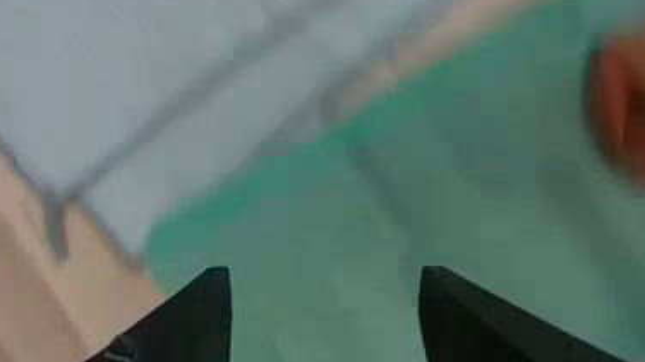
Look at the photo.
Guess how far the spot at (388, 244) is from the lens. 288 mm
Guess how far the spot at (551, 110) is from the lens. 280 mm
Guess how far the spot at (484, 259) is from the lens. 284 mm
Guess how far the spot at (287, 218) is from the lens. 292 mm
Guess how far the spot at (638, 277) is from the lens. 277 mm
